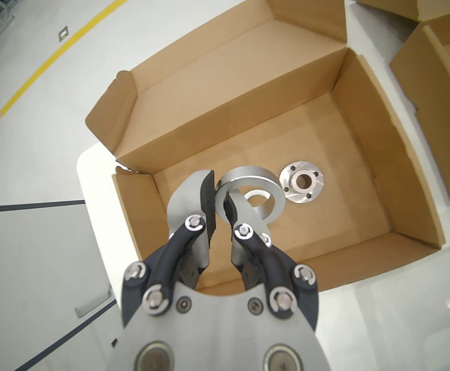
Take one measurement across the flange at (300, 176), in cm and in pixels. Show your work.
True span ≈ 5.6 cm
Endpoints: (295, 162), (309, 201)
Span in the image = √((309 - 295)² + (201 - 162)²) = 41 px
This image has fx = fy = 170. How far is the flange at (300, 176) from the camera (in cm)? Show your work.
Depth = focal length × true span / span in the image = 170 × 5.6 / 41 = 23.2 cm
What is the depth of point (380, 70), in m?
0.20
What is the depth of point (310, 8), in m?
0.19
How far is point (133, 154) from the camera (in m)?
0.23
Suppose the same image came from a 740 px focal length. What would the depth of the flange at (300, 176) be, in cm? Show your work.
Depth = focal length × true span / span in the image = 740 × 5.6 / 41 = 101.1 cm
